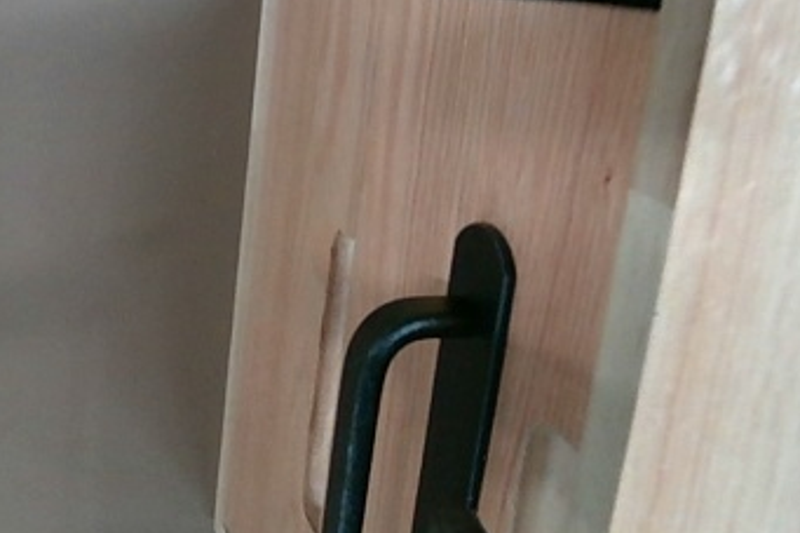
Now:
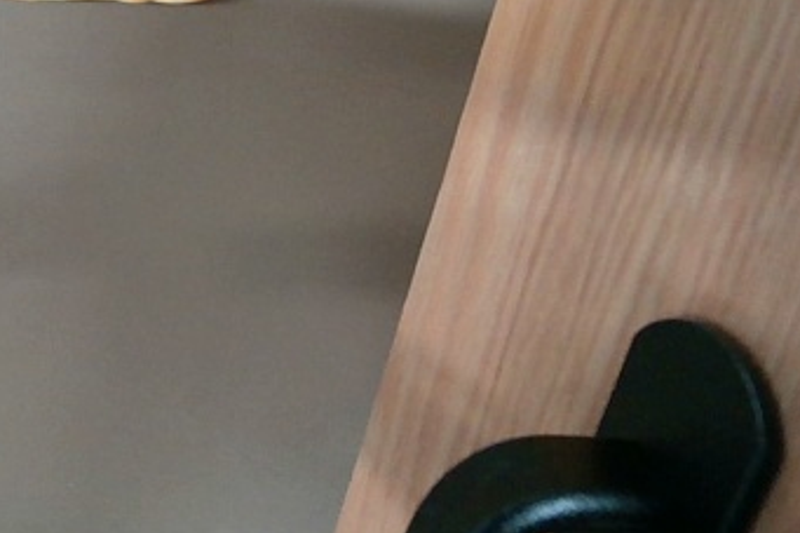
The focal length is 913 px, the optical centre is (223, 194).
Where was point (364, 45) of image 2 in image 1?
[21, 91]
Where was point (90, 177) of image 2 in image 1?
out of view
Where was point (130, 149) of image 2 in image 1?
out of view
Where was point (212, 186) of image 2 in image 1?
out of view
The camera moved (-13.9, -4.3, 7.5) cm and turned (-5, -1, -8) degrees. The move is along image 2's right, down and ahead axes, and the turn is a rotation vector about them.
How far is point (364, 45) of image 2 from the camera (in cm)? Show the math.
In image 1: (21, 91)
Lens distortion: small
Without the rotation = (21, 91) rotated by (5, 1, 8) degrees = (57, -16)
Shift in x = 57 - 364 = -307 px
Pixels from centre = 57 - 223 = -166 px
Depth = (focal length * move right - pixels from centre * move ahead) / shift = (913 * (-13.9) - (-166) * 7.5) / (-307) = (-12690.7 - (-1245)) / (-307) = -11445.7 / (-307) = 37.3 cm
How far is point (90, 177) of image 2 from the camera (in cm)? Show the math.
In image 1: out of view, so can't triangulate
Depth ≈ 37.3 cm
